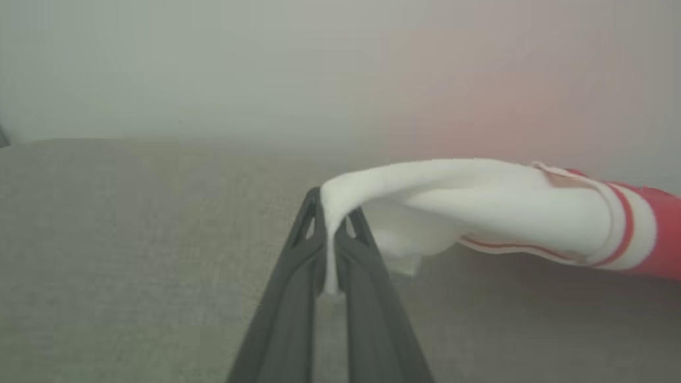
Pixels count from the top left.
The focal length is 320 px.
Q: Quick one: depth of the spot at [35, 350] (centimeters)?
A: 15.7 cm
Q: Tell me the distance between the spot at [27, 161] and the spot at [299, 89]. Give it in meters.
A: 0.289 m
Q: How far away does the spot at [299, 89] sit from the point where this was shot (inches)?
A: 16.8 in
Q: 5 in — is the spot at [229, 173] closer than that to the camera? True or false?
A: false
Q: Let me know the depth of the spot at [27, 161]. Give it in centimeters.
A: 27.6 cm
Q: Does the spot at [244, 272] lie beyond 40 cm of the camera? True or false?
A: false
